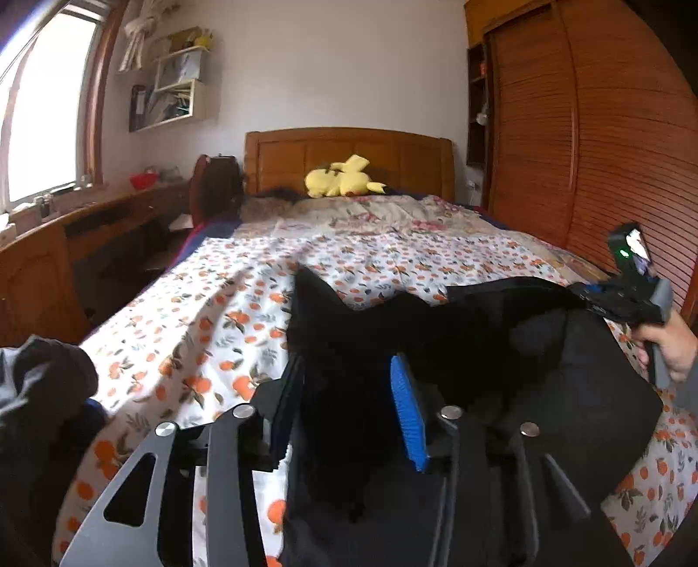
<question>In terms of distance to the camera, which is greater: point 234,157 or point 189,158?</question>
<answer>Point 189,158 lies farther out.</answer>
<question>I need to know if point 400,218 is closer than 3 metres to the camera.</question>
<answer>yes</answer>
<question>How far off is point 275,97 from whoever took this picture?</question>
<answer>It's 1.47 metres away.</answer>
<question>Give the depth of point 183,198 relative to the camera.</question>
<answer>Close to 1.51 metres.</answer>
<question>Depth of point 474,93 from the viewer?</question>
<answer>The camera is 1.48 metres from point 474,93.</answer>
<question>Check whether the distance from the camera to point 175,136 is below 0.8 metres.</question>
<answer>no</answer>
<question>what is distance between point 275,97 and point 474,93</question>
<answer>Around 1.51 metres, point to point.</answer>
